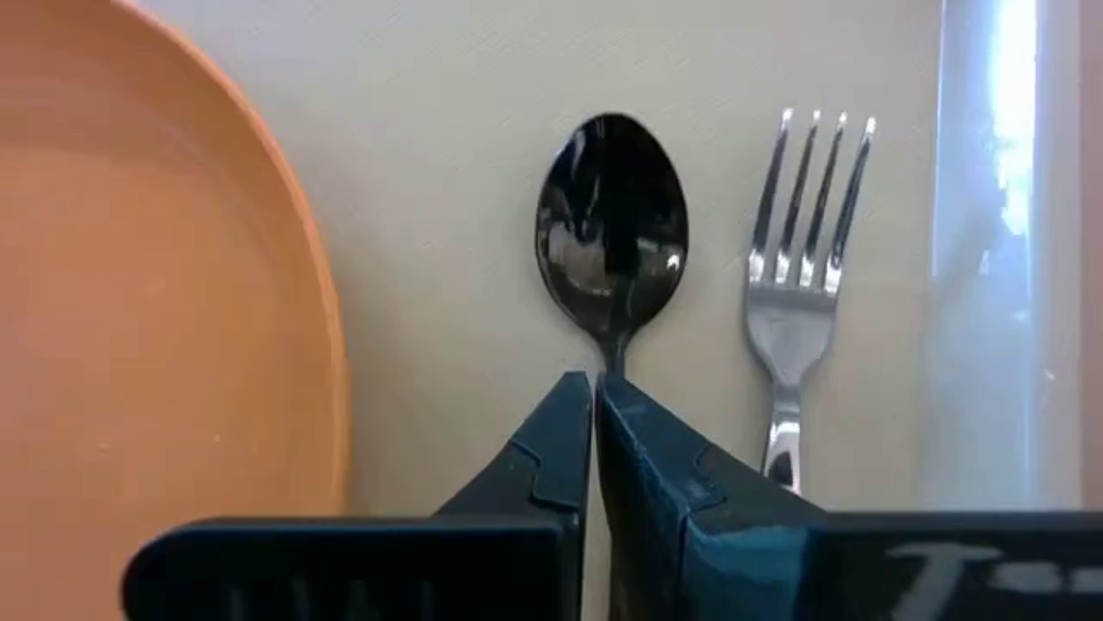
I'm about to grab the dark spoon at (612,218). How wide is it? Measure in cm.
Just about 4.4 cm.
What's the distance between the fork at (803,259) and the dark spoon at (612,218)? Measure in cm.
Best guess: 5.4 cm.
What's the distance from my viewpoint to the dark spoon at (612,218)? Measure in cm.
About 14.9 cm from the camera.
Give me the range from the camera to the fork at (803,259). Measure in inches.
Roughly 6.1 in.
